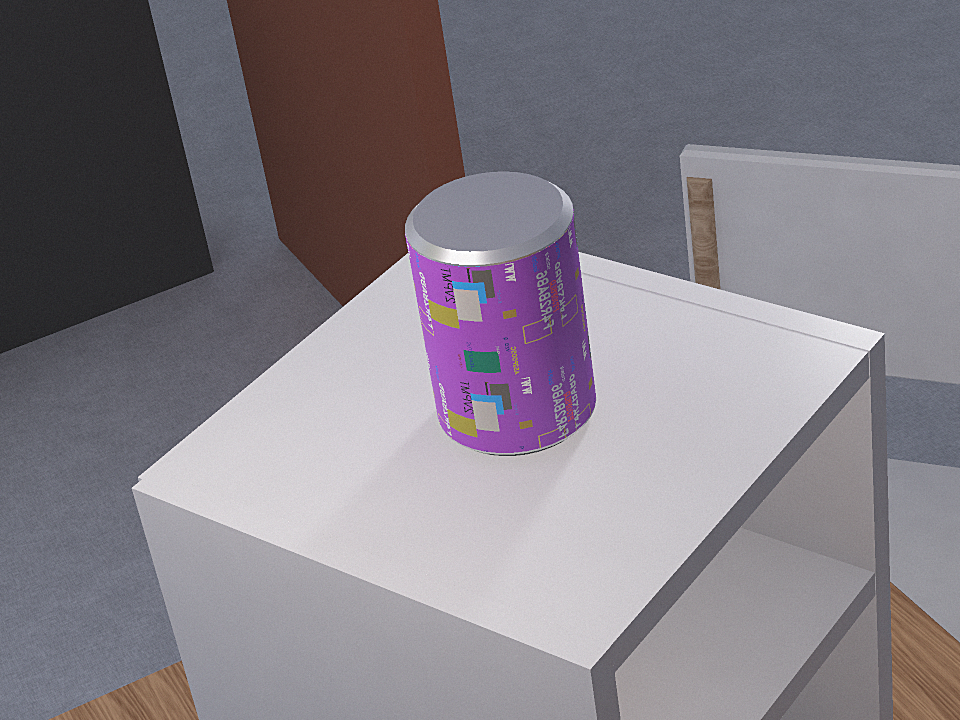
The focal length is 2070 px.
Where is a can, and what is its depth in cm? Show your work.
Pixel: (502, 312)
Endpoints: (483, 173), (518, 454)
Size in pixels = √((518 - 483)² + (454 - 173)²) = 283 px
True size ≈ 12.7 cm
Depth = focal length × true size / size in pixels = 2070 × 12.7 / 283 = 92.9 cm
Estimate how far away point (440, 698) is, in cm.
89.5
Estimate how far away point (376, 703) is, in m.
0.929
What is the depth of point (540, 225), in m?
0.885
